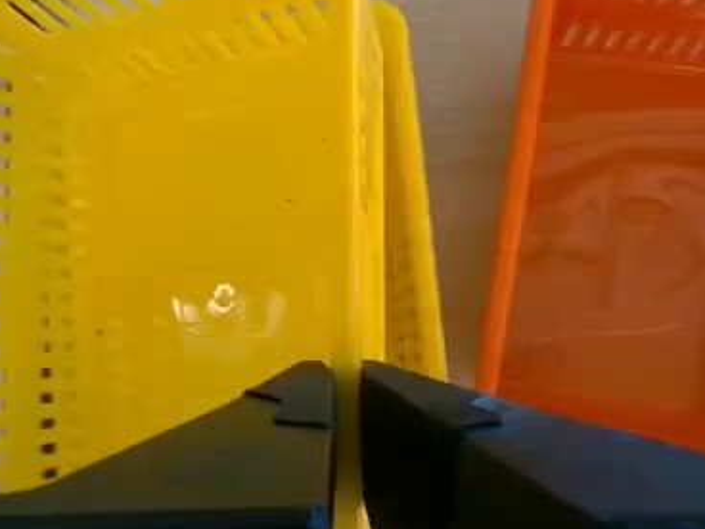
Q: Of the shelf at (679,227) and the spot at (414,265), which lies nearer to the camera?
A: The spot at (414,265)
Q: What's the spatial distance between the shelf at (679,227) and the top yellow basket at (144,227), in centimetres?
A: 18.3 centimetres
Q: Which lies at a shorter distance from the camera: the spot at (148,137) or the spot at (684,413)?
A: The spot at (148,137)
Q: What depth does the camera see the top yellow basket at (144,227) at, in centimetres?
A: 18.7 centimetres
